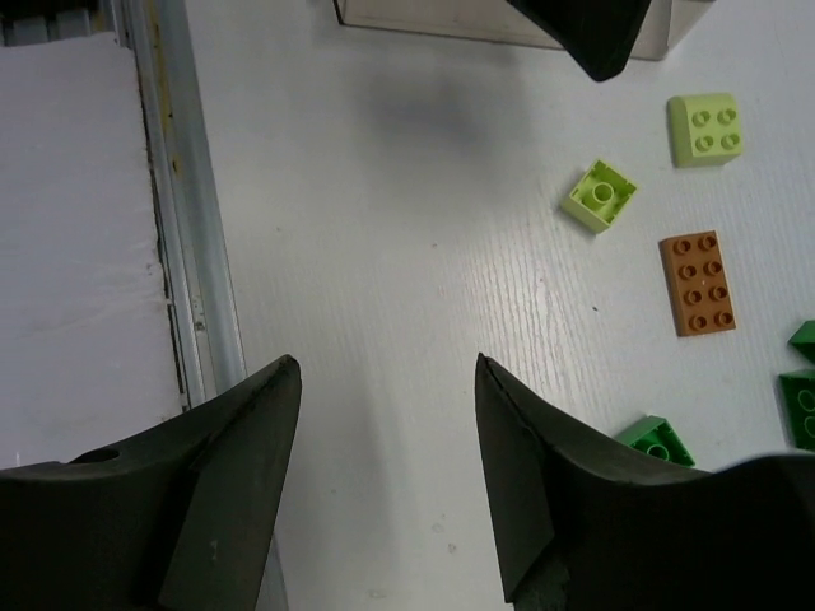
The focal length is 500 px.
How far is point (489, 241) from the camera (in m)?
0.32
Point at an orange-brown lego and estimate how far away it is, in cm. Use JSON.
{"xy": [692, 257], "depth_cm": 31.1}
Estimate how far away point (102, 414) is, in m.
0.31
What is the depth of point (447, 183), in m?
0.33
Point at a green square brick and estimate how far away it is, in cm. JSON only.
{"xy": [652, 435], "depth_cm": 29.6}
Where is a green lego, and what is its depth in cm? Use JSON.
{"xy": [706, 124], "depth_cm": 30.6}
